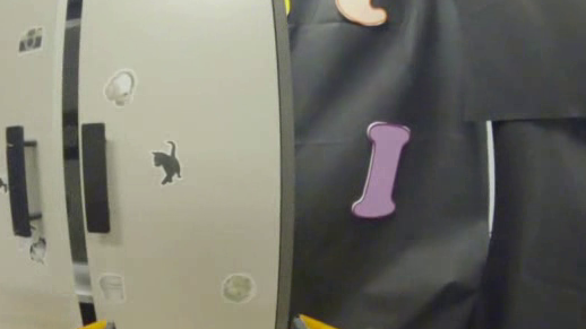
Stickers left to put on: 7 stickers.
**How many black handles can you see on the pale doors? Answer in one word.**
Two

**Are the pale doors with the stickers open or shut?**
They look shut.

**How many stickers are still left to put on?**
There are 7 stickers left to put on.

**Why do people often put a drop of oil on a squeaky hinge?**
Oil reduces the friction between the metal parts, so the hinge moves smoothly and quietly.

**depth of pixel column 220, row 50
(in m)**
0.400 m.

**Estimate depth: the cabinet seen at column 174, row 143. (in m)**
0.391 m.

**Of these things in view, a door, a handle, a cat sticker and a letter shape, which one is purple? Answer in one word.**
Letter

